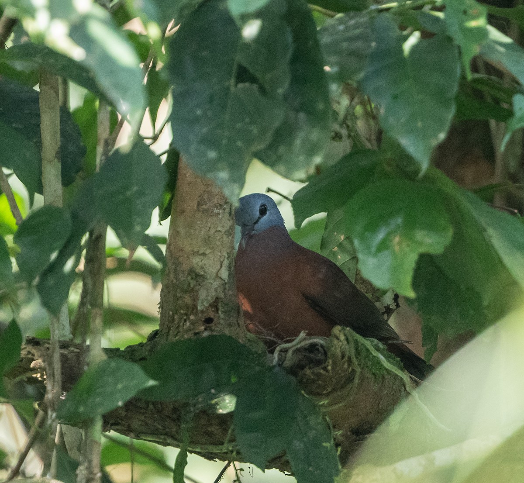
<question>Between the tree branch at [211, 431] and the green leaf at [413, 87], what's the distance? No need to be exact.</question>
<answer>0.49 m</answer>
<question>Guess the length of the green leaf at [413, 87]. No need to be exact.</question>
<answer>0.12 m</answer>
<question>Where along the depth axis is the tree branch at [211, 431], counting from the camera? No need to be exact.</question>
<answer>1.06 m</answer>
